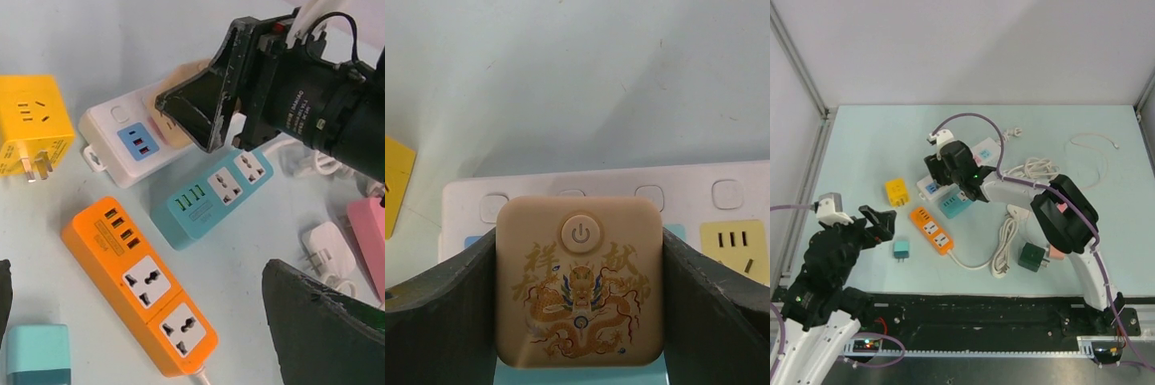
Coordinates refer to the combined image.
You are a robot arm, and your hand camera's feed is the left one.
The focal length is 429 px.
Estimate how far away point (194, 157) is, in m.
0.47
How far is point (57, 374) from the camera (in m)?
0.30
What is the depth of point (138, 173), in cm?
39.2
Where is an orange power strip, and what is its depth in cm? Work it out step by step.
Location: (154, 297)
Edges: (83, 211), (200, 367)
Span in pixels = sqrt((200 - 83)**2 + (367 - 211)**2) = 195 px
Physical span ~ 15.8 cm
Depth = focal length * physical span / span in pixels = 429 * 15.8 / 195 = 34.8 cm
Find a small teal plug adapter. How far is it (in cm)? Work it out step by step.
Location: (38, 357)
Edges: (6, 369), (71, 369)
Span in pixels = 71 - 6 = 65 px
Physical span ~ 4.4 cm
Depth = focal length * physical span / span in pixels = 429 * 4.4 / 65 = 29.0 cm
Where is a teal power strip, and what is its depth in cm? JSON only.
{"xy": [214, 192], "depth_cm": 42.5}
